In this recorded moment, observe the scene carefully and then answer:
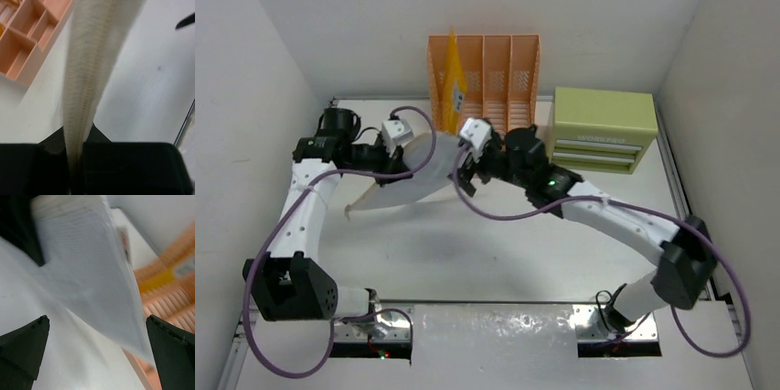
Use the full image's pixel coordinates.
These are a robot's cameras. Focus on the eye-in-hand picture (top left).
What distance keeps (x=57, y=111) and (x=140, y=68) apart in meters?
0.229

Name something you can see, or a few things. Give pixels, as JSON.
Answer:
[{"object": "cloth strap", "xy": [85, 61]}]

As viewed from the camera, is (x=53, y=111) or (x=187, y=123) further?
(x=187, y=123)

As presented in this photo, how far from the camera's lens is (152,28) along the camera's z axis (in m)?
0.416

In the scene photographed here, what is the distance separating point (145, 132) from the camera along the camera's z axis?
392 millimetres

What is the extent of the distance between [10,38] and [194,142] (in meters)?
0.471

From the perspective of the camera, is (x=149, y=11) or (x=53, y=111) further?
(x=149, y=11)

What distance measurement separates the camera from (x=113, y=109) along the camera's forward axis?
1.254 ft

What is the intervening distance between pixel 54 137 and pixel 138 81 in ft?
1.118

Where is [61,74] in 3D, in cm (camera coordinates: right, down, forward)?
(-8.3, -5.4, 36.8)

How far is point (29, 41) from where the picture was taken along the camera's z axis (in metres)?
0.286

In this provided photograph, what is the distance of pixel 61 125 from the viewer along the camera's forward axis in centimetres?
35.9

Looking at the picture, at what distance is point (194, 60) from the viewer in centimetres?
42.9

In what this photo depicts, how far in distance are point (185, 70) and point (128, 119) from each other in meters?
0.200

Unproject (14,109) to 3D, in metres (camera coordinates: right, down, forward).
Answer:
(-0.186, 0.026, 0.344)

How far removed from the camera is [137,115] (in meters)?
0.391

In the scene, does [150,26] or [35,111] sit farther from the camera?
[150,26]

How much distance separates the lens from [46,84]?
14.19 inches
